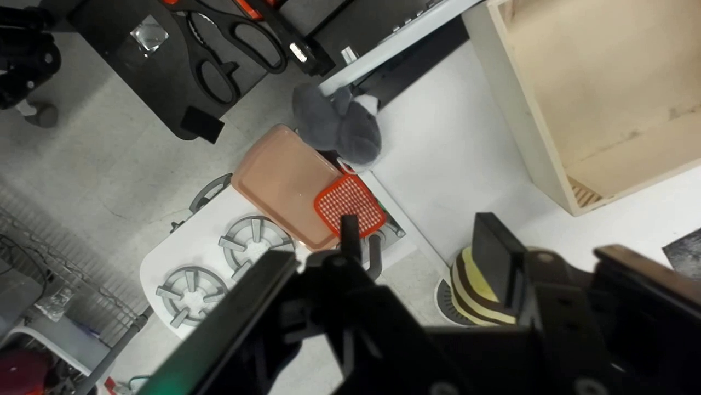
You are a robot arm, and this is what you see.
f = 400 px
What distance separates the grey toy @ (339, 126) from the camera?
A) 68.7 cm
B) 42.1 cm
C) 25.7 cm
C)
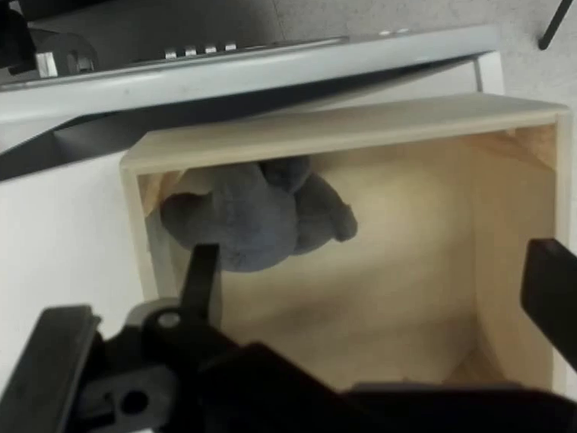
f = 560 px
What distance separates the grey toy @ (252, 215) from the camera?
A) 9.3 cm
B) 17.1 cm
B)
